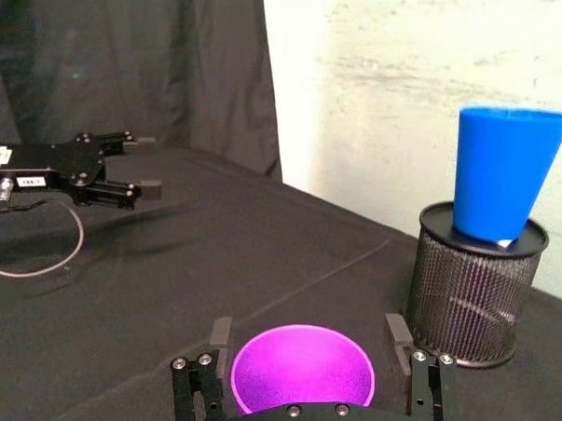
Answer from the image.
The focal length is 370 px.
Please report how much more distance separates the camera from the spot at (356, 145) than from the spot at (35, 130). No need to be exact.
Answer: 152 mm
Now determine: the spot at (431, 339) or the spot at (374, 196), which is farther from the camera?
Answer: the spot at (374, 196)
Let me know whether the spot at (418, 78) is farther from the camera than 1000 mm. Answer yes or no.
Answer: no
